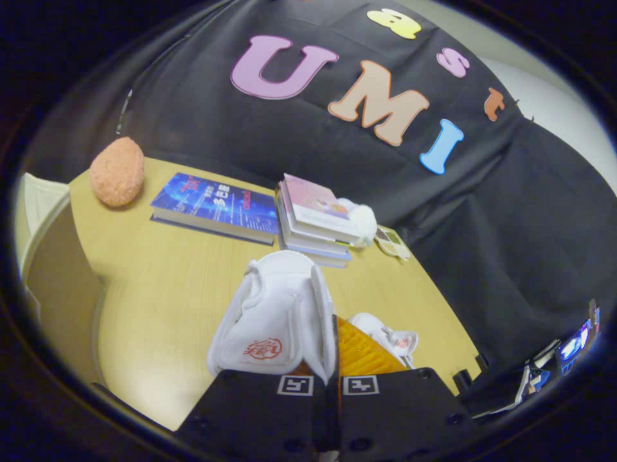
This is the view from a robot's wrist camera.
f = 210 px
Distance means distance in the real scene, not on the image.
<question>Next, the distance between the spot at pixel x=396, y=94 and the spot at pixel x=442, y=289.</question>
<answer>~113.9 cm</answer>
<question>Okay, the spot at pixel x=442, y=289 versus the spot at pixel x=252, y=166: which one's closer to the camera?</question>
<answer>the spot at pixel x=252, y=166</answer>
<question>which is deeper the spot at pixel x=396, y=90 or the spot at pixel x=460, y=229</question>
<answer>the spot at pixel x=460, y=229</answer>
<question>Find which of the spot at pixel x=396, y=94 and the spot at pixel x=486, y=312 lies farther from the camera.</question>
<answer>the spot at pixel x=486, y=312</answer>
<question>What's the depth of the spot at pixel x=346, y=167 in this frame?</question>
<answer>~76.7 cm</answer>
